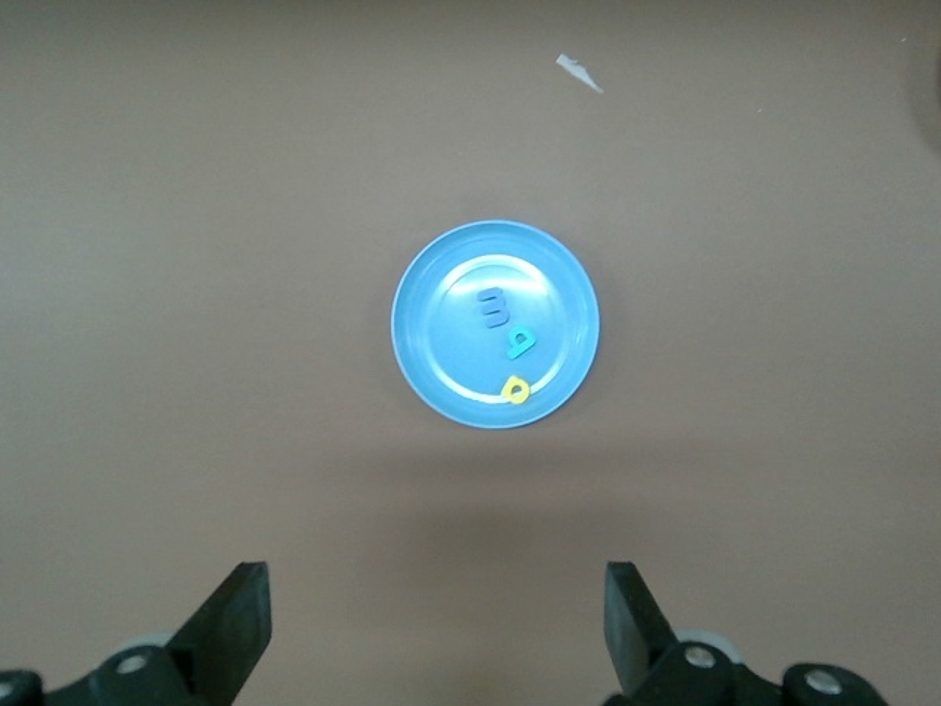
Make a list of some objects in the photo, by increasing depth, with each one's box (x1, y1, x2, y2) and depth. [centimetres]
white scrap: [556, 54, 604, 94], 54.2 cm
blue letter: [476, 287, 510, 328], 55.6 cm
blue plate: [391, 221, 600, 429], 55.6 cm
teal letter: [507, 325, 537, 359], 55.7 cm
yellow letter: [501, 375, 531, 404], 55.7 cm

